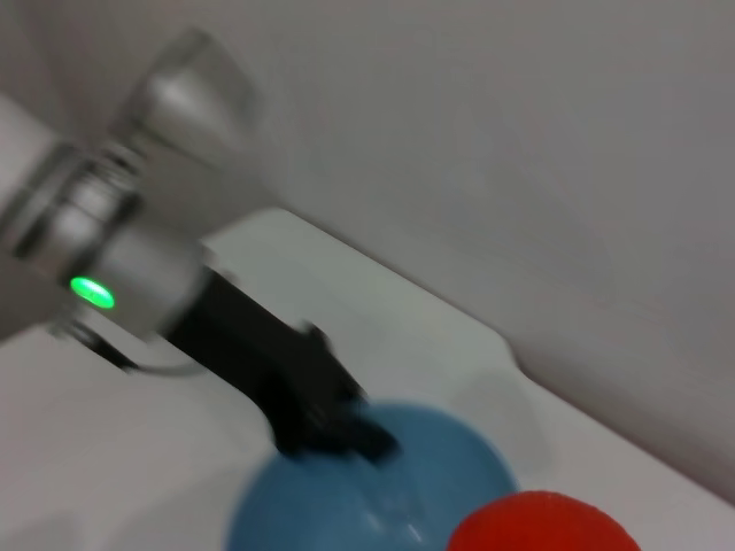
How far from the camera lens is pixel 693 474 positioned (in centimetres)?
52.2

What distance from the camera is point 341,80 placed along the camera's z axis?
540 mm

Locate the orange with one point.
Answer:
(546, 522)

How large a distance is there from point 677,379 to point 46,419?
1.666 feet

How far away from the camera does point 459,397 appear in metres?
0.56

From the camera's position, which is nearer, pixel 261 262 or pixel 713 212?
pixel 713 212

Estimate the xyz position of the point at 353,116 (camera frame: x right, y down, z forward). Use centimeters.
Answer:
(-1.8, -12.9, 55.9)

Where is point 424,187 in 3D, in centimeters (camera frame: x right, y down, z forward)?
(3.9, -7.1, 55.3)

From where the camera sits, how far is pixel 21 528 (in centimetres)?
52.1

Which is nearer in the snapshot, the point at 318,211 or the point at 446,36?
the point at 446,36

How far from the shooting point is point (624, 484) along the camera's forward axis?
19.56 inches

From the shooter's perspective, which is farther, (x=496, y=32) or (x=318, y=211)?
(x=318, y=211)

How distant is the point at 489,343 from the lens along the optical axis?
0.60 m

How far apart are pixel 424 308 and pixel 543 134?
0.830ft

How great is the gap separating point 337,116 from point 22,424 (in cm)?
37.8

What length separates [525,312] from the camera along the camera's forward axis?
55.9 cm

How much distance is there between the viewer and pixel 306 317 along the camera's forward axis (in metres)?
0.66

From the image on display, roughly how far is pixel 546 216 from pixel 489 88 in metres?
0.10

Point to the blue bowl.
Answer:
(368, 495)
